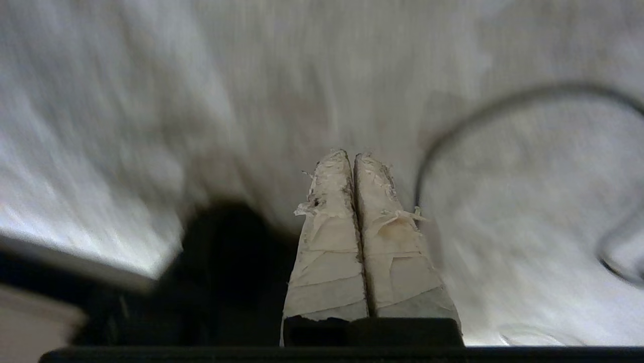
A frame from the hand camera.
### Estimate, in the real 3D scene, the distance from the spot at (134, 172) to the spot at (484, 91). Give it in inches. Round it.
About 19 inches

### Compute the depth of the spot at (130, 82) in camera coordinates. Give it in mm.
About 353 millimetres

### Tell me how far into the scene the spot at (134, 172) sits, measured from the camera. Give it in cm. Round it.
About 50 centimetres

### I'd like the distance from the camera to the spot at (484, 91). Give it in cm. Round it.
About 27 centimetres

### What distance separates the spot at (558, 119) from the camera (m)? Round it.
About 0.27 metres

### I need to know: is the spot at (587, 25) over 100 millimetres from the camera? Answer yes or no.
Yes

